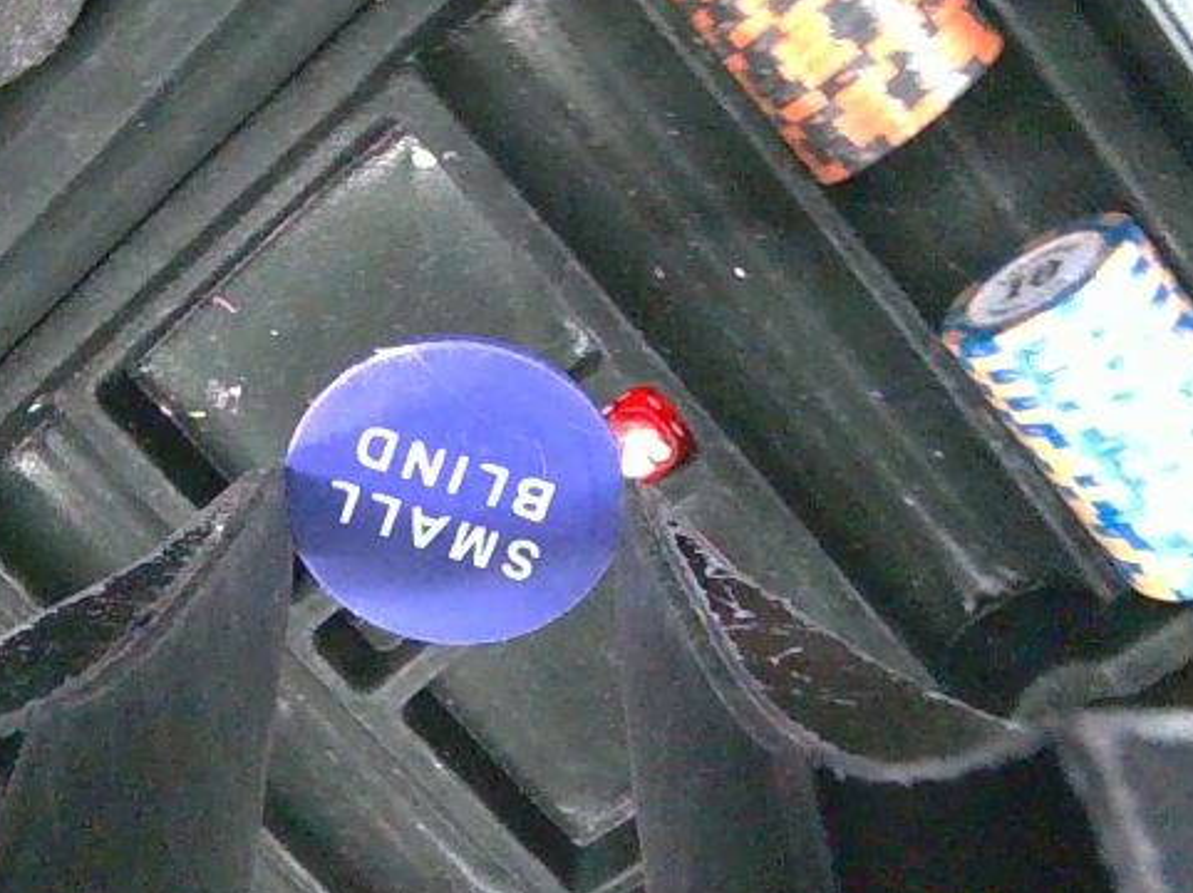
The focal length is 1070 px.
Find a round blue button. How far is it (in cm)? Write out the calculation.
Position in the image: (452, 445)
Opposite edges: (446, 338), (466, 642)
Span in the image = √((466 - 446)² + (642 - 338)²) = 305 px
True span ≈ 4.2 cm
Depth = focal length · true span / span in the image = 1070 · 4.2 / 305 = 14.7 cm
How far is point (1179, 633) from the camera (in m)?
0.210
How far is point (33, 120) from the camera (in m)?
0.180
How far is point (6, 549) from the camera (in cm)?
25.4
